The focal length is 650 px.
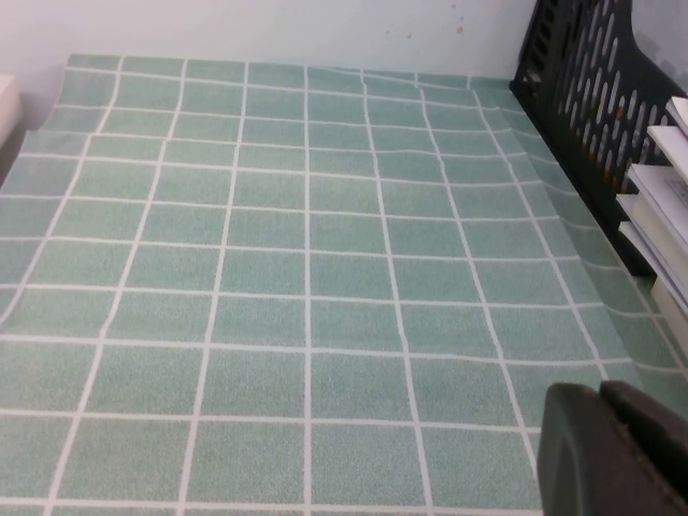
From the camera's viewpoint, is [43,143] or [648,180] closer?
[648,180]

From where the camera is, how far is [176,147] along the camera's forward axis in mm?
458

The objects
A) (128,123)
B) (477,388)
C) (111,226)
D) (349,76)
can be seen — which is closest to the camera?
(477,388)

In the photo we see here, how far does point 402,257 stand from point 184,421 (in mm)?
165

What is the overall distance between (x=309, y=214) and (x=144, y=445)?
186mm

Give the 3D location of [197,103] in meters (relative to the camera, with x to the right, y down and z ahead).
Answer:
(-0.114, -0.125, 0.506)

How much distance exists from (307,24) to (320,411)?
1.199 feet

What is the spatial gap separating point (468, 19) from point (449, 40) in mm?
22

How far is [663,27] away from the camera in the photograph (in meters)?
0.455

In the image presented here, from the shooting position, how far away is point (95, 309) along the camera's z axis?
0.333m

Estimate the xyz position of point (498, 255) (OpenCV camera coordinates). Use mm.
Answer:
(93, -6, 401)

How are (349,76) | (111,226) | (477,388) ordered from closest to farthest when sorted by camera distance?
1. (477,388)
2. (111,226)
3. (349,76)

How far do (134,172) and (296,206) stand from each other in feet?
0.355

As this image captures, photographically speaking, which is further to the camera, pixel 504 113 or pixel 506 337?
pixel 504 113

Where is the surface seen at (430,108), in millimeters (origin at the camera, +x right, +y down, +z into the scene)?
(70, -131, 544)

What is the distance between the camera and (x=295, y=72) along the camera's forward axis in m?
0.560

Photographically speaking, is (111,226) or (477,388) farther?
(111,226)

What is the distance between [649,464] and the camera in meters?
0.085

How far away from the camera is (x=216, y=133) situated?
0.477 m

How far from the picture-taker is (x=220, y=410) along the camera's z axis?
11.57 inches

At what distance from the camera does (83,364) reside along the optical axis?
1.001 feet

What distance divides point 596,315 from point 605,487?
0.306m

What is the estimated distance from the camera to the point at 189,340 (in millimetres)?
324
